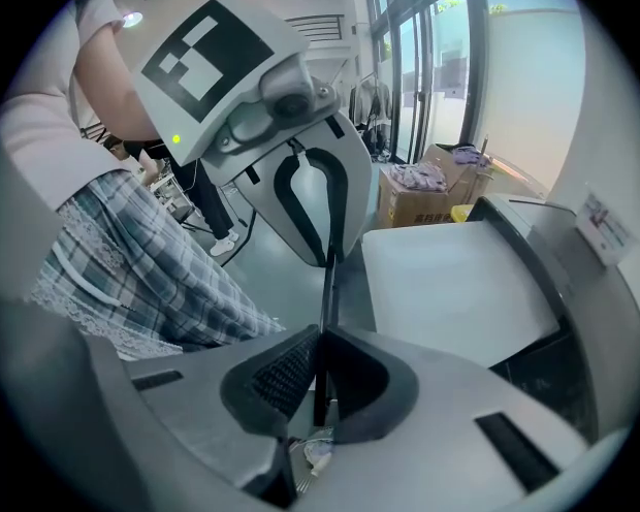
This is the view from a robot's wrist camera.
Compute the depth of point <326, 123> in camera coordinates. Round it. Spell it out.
nine centimetres
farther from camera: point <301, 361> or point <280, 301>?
point <280, 301>
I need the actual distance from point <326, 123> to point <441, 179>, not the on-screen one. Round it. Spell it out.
one hundred nineteen centimetres
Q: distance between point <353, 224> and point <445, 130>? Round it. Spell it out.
two hundred sixteen centimetres
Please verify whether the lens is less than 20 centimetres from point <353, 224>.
yes
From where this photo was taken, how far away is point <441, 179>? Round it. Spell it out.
eighty-three centimetres
